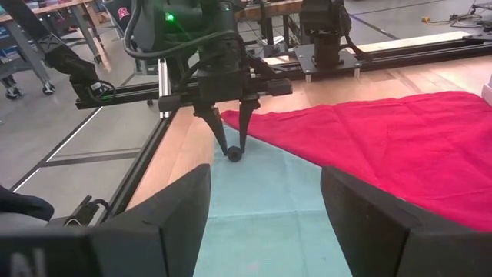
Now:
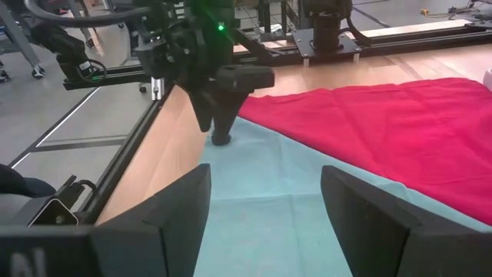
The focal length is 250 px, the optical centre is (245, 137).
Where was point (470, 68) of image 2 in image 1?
[468, 81]
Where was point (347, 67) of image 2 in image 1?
[349, 82]
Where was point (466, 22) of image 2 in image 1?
[464, 35]
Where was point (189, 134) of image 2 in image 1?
[197, 150]
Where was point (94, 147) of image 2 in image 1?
[102, 161]
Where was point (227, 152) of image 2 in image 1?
[235, 168]
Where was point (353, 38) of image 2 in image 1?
[353, 53]
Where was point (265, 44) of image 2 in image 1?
[268, 61]
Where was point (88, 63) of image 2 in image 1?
[98, 84]
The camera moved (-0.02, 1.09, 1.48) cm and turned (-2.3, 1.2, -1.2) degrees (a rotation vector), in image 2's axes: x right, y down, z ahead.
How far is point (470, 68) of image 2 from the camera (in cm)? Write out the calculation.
In image 1: (468, 81)
Lens distortion: small
With the camera's turn undone = (468, 81) rotated by (2.3, -1.2, 1.2) degrees = (462, 76)
Disparity in x = 462 - 470 = -8 px, too small to triangulate
Depth: about 44.9 cm
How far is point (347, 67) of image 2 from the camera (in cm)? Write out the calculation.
In image 1: (349, 82)
Lens distortion: small
With the camera's turn undone = (349, 82) rotated by (2.3, -1.2, 1.2) degrees = (345, 74)
Disparity in y = 74 - 67 = 7 px, too small to triangulate
Depth: about 52.4 cm
